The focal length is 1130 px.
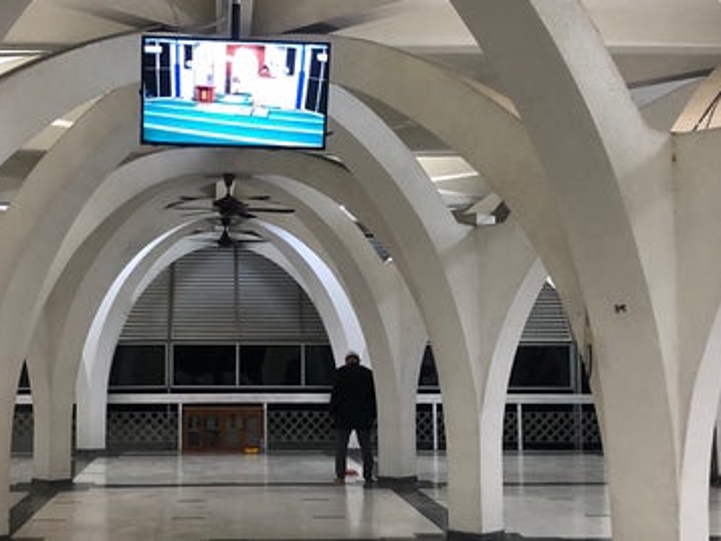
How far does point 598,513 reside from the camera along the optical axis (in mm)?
11353

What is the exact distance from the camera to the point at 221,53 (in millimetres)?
6195

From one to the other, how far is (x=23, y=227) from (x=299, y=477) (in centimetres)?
662

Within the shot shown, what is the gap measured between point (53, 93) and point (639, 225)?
12.6 feet

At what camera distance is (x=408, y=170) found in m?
10.0

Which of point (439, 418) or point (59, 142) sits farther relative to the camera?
point (439, 418)

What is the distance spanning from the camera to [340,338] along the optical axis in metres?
19.8

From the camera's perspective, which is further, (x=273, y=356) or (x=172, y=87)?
(x=273, y=356)

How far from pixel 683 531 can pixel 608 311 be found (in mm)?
1116

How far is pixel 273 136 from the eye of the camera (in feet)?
21.0

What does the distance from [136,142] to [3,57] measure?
1.86m

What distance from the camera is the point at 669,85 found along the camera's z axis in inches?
353

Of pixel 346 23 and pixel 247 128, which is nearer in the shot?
pixel 247 128

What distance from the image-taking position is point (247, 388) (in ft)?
66.7

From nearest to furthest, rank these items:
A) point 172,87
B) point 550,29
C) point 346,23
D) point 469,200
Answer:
point 550,29 → point 172,87 → point 346,23 → point 469,200

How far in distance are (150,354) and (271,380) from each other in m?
2.31

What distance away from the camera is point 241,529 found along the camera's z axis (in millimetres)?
9961

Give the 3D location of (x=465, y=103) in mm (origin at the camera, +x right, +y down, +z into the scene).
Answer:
(721, -1152, 7936)

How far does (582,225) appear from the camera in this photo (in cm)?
578

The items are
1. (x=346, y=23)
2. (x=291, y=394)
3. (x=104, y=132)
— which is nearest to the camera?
(x=346, y=23)

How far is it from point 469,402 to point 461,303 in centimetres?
88

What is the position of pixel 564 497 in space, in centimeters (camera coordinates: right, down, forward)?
(223, 250, 1273)

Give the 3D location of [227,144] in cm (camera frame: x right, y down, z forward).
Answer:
(-75, -71, 635)
